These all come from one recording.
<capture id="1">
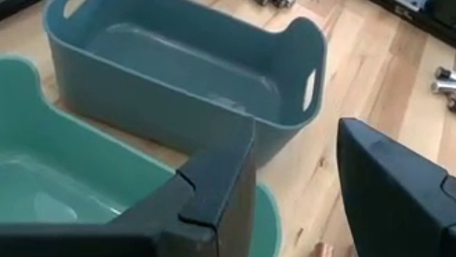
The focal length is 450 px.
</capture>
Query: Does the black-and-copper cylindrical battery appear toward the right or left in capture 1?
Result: right
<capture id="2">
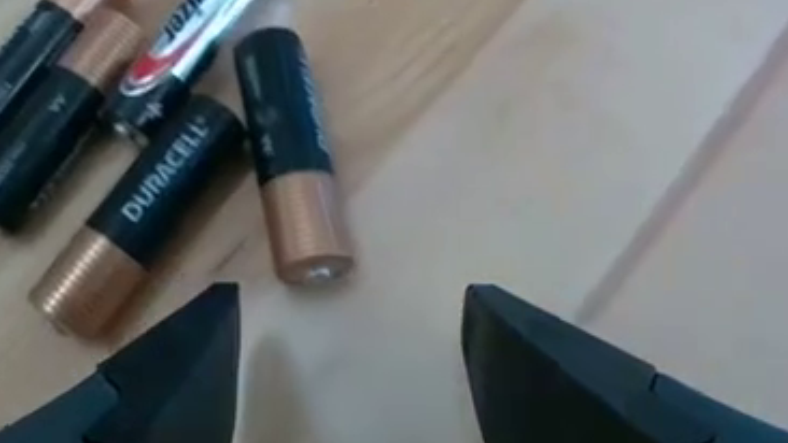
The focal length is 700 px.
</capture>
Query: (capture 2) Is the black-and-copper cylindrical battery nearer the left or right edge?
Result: left
